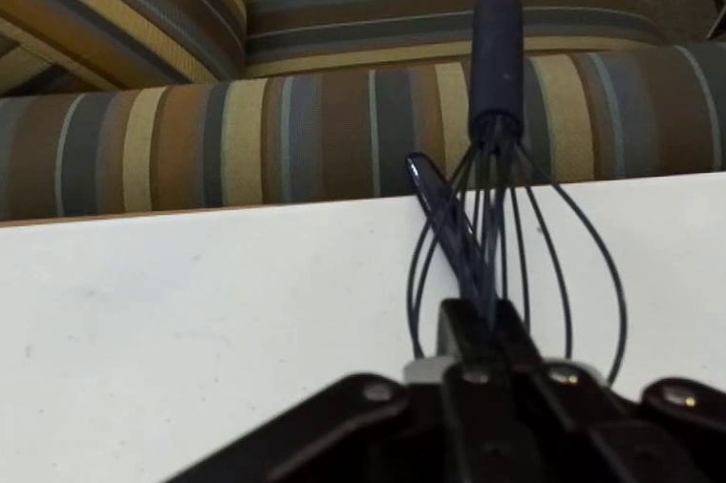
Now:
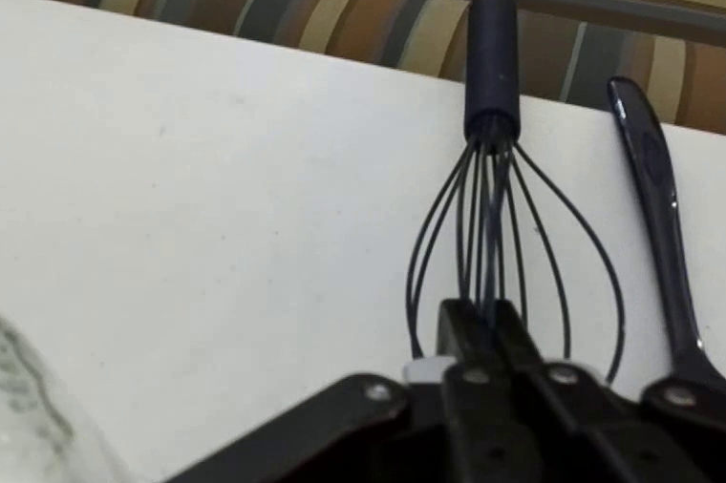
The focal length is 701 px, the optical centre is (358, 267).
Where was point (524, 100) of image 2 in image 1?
[342, 205]
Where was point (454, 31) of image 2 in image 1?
[262, 124]
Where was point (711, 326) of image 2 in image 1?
hidden
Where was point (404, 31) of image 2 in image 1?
[216, 137]
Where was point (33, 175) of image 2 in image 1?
out of view
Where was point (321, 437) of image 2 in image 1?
on the gripper
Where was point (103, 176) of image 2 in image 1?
out of view
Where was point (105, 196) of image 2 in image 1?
[0, 432]
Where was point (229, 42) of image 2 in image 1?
[59, 228]
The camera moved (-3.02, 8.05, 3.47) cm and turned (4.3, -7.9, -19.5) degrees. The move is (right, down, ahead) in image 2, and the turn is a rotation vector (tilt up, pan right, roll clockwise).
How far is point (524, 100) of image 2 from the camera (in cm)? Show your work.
Same point in image 1: (342, 205)
Lens distortion: small
Corrected for the turn = (342, 205) rotated by (-4.3, 7.9, 19.5) degrees = (450, 271)
Shift in y = 271 - 100 = 171 px
Pixels from centre = 271 - 267 = 4 px
Depth = (focal length * move down - pixels from centre * move ahead) / shift = (701 * 8.05 - 4 * 3.47) / 171 = (5643.05 - 13.88) / 171 = 5629.17 / 171 = 32.9 cm
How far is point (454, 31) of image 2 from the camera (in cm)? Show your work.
Same point in image 1: (262, 124)
Lens distortion: small
Corrected for the turn = (262, 124) rotated by (-4.3, 7.9, 19.5) degrees = (401, 171)
Shift in y = 171 - 31 = 140 px
Pixels from centre = 171 - 267 = -96 px
Depth = (focal length * move down - pixels from centre * move ahead) / shift = (701 * 8.05 - (-96) * 3.47) / 140 = (5643.05 - (-333.12)) / 140 = 5976.17 / 140 = 42.7 cm
